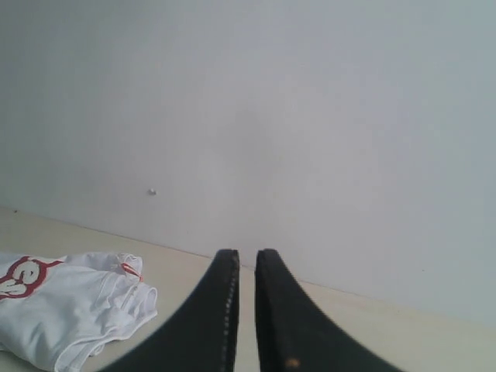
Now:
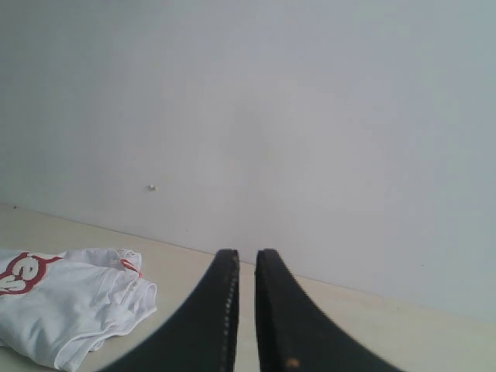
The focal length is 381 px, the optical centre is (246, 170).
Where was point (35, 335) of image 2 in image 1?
[35, 340]
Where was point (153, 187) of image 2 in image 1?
[153, 192]
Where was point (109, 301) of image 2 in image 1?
[109, 306]
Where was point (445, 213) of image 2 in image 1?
[445, 217]
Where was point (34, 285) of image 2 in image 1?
[34, 289]
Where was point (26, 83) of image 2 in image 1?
[28, 87]
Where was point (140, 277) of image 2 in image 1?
[141, 281]
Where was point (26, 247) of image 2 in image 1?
[27, 251]
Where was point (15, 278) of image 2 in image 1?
[16, 282]
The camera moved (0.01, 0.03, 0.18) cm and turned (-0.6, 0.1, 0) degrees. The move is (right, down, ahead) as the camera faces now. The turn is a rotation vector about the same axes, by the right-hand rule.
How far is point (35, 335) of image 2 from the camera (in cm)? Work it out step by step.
Match in image 1: (35, 340)
Lens distortion: small
With the camera's turn undone = (35, 340) rotated by (0.6, -0.1, 0) degrees = (35, 335)
Disparity in x = 35 − 35 = 0 px, too small to triangulate
Depth ≈ 51.2 cm
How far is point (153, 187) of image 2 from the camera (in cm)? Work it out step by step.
Match in image 1: (153, 192)
Lens distortion: small
With the camera's turn undone = (153, 192) rotated by (0.6, -0.1, 0) degrees = (152, 188)
Disparity in x = 152 − 153 = -1 px, too small to triangulate
Depth ≈ 81.8 cm
